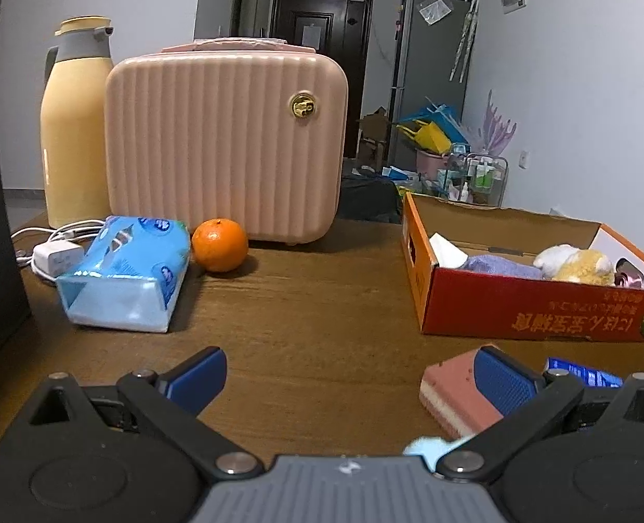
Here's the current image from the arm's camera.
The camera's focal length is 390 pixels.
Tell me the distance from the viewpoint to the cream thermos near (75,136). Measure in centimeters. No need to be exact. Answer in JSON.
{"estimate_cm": 44}
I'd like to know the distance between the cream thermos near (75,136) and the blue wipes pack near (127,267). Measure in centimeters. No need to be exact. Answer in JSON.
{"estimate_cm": 28}
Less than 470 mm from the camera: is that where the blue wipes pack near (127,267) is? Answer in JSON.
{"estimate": true}
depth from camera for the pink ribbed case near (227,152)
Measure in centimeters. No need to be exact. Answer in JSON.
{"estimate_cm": 43}
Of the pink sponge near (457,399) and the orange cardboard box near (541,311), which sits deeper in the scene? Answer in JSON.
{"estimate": "orange cardboard box"}
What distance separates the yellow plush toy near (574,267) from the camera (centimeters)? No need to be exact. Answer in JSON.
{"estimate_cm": 35}
